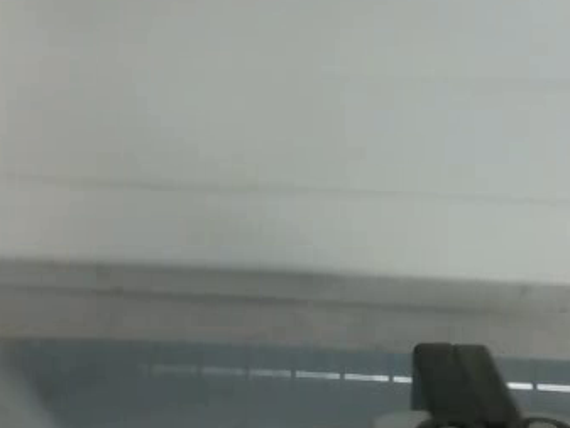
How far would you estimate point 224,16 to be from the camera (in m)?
0.26

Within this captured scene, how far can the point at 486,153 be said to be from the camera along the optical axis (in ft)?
0.82

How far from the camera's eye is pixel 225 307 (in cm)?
25.1

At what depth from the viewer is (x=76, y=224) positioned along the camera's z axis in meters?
0.24

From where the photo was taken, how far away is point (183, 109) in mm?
252

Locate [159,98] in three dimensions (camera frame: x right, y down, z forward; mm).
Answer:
(-31, -29, 253)

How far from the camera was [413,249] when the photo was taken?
0.24m

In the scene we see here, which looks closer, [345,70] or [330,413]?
[345,70]

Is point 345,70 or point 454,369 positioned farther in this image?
point 345,70

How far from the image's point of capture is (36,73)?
0.837ft

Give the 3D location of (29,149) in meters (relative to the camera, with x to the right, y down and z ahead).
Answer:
(-0.061, -0.015, 0.247)

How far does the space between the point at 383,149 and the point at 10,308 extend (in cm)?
10.1

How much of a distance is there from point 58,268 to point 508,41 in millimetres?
126

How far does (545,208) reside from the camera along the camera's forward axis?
0.24 meters

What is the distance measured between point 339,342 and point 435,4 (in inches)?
3.59

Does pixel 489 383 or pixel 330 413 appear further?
pixel 330 413

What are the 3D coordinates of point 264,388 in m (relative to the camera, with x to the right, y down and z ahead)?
(-0.010, 0.089, 0.523)

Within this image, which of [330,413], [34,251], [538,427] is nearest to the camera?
[538,427]

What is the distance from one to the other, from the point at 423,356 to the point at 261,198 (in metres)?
0.08

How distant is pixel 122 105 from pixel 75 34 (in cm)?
2.4

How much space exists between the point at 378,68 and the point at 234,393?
11.77 inches

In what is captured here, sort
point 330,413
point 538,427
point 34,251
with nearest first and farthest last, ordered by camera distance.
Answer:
point 538,427 → point 34,251 → point 330,413

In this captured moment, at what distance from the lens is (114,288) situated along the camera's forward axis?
246 mm
